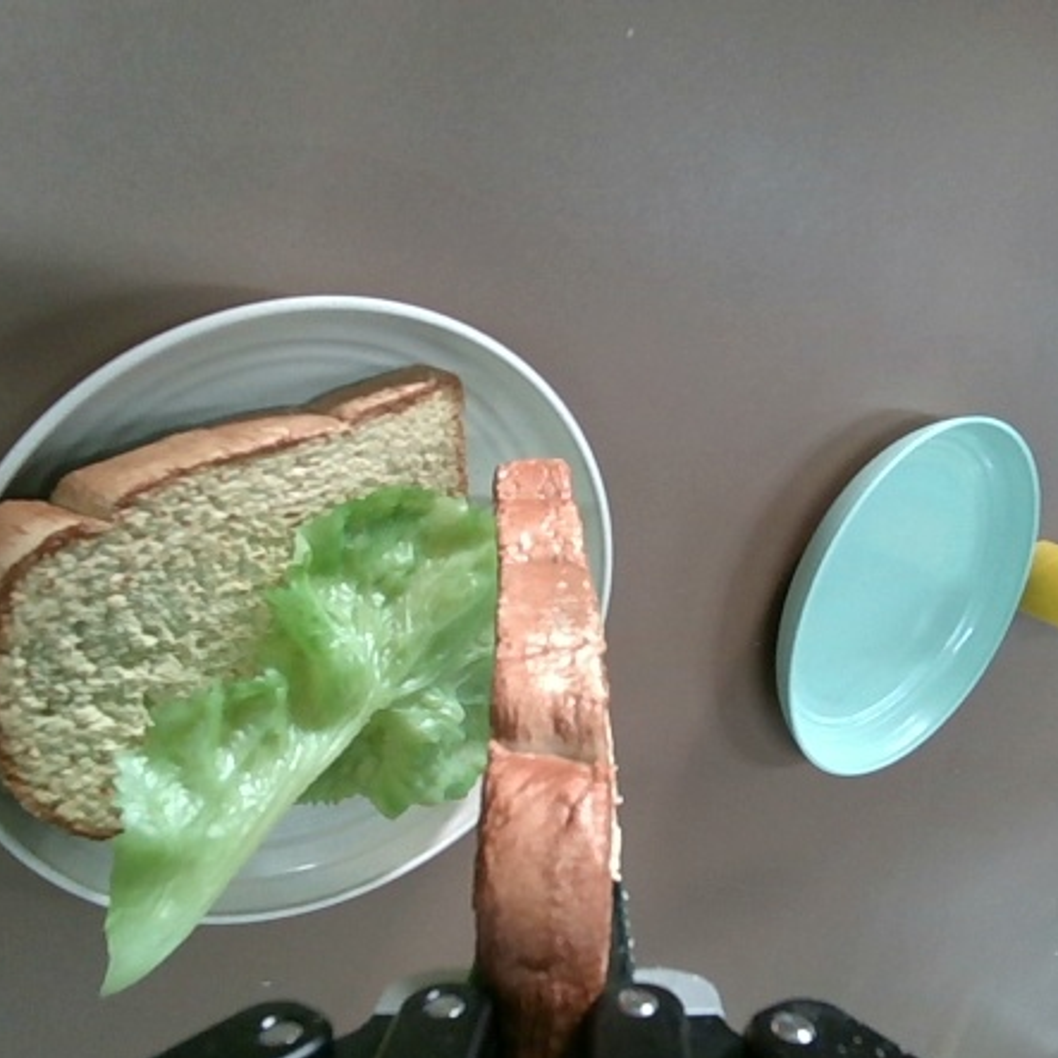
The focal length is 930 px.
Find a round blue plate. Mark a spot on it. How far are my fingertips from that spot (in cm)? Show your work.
Where the fingertips would meet: pixel (561, 933), depth ≈ 16.4 cm
Round blue plate: pixel (906, 591), depth ≈ 49.9 cm
Ahead = object depth − fingertip depth = 49.9 − 16.4 = 33.5 cm
Right of the fingertips ≈ 16.5 cm
Down from the fingertips ≈ -5.8 cm
Distance = √(ahead² + right² + down²) = √(33.5² + 16.5² + (-5.8)²) = 37.8 cm
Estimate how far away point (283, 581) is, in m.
0.251
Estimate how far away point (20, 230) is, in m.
0.212
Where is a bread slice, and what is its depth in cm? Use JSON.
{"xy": [103, 598], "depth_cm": 21.7}
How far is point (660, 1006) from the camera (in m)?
0.117
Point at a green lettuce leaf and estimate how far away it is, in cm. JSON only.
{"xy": [364, 698], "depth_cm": 26.5}
